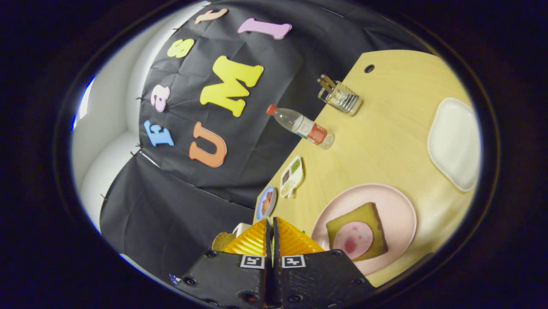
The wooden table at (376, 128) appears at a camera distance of 0.261 meters.
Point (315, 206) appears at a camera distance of 0.339 meters.
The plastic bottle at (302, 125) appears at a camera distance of 0.386 meters.
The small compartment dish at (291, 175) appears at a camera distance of 0.582 meters.
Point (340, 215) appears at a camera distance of 0.233 meters.
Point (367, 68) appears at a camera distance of 0.363 meters.
